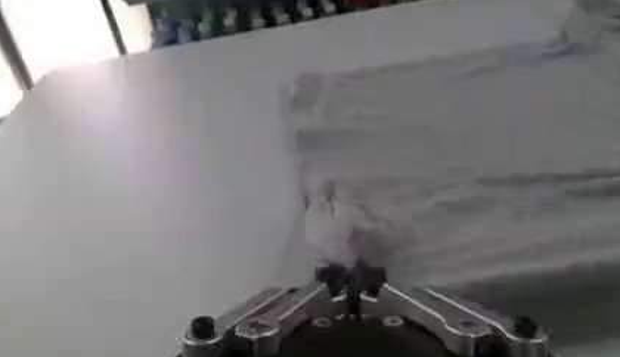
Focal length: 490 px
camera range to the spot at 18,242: 35.2 centimetres.
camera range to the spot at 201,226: 33.5 centimetres.
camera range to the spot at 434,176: 33.0 centimetres.
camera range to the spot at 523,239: 25.5 centimetres.
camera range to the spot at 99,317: 28.3 centimetres.
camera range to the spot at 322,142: 38.8 centimetres.
